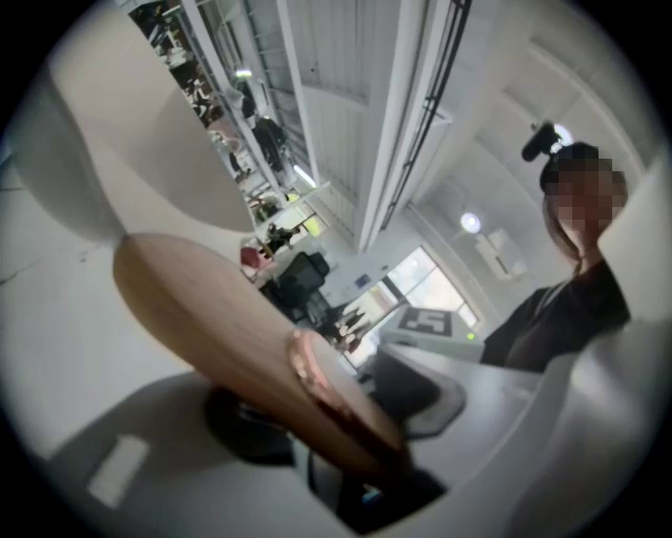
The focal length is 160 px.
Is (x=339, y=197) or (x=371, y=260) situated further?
(x=371, y=260)

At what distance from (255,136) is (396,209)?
4.589m

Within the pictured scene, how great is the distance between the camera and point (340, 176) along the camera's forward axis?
9.981 ft

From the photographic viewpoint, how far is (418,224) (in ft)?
16.188

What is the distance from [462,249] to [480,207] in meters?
1.458

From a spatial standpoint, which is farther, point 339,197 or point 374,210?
point 339,197

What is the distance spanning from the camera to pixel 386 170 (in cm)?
193.6

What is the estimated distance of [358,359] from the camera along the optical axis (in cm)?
410.4

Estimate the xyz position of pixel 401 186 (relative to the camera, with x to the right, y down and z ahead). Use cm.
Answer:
(142.3, -183.4, 314.1)

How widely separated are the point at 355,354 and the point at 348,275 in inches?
89.89

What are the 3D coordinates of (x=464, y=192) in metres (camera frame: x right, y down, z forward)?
(3.631, -2.177, 3.537)

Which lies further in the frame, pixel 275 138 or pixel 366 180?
pixel 366 180

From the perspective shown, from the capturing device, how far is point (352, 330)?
413.0 cm

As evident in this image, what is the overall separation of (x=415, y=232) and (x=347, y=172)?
11.294 feet

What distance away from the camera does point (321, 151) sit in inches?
115.50

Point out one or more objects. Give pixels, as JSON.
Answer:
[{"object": "handle", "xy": [236, 342]}]

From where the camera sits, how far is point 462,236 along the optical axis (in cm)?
439.4

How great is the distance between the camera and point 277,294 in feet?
5.375
